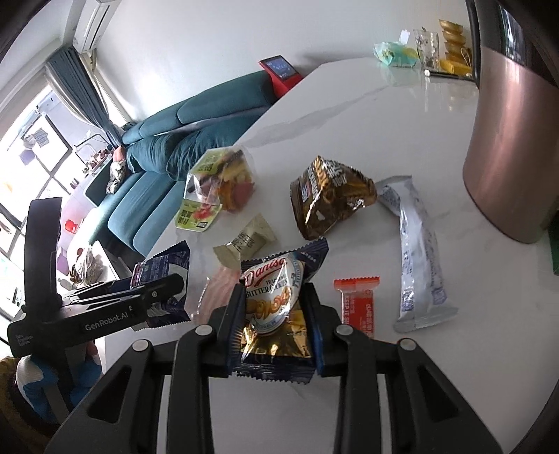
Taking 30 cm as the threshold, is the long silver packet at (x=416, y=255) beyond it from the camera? no
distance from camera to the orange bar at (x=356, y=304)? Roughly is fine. 14 cm
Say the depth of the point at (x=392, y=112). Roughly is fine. 29 cm
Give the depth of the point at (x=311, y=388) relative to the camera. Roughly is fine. 13 cm
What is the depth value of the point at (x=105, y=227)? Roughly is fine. 145 cm
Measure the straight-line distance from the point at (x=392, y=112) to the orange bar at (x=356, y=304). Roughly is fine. 33 cm
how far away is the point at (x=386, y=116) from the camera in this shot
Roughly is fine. 29 cm
